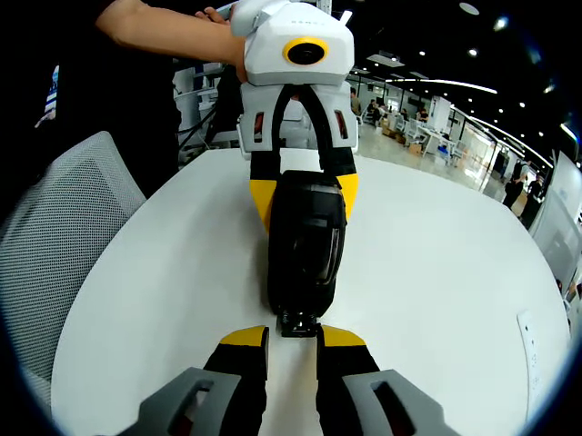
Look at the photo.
Q: What depth does the camera see the point at (430, 298) at?
A: 145 mm
Q: Which is closer to where the photo was taken from, the point at (354, 73) or the point at (198, 332)?
A: the point at (198, 332)
Q: State how much farther from the camera the point at (361, 96) is than the point at (223, 308).
A: 4035 mm
Q: From the camera's viewpoint, is the point at (372, 283) closer in than the point at (395, 143)? Reply YES or NO.
A: YES
Q: Report the point-to-point distance between the point at (198, 332) and the point at (354, 73).
A: 6145 mm
